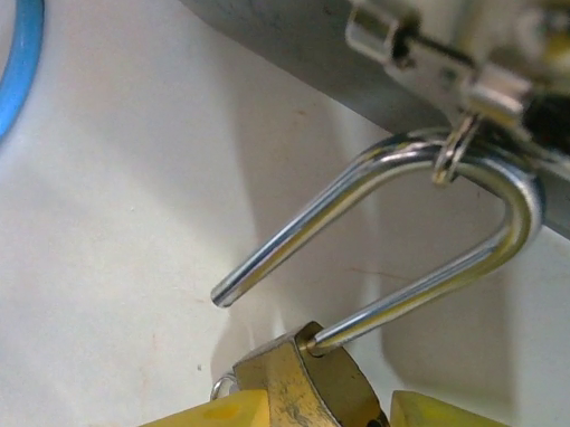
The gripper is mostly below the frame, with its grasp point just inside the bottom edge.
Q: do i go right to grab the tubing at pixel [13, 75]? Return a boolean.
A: false
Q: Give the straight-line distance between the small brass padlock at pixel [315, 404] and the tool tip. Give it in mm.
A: The distance separating the small brass padlock at pixel [315, 404] from the fingertips is 10 mm.
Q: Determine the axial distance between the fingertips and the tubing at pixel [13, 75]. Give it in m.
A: The along-axis distance from the fingertips to the tubing at pixel [13, 75] works out to 0.112 m.
